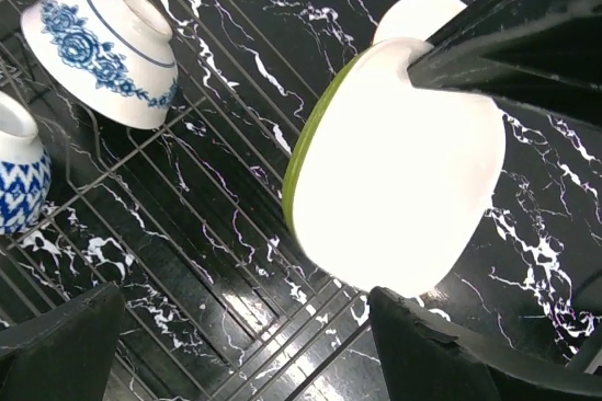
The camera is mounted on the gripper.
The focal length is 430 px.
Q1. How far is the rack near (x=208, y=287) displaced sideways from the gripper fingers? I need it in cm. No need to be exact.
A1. 4 centimetres left.

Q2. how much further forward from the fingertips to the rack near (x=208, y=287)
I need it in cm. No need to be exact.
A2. 12 centimetres.

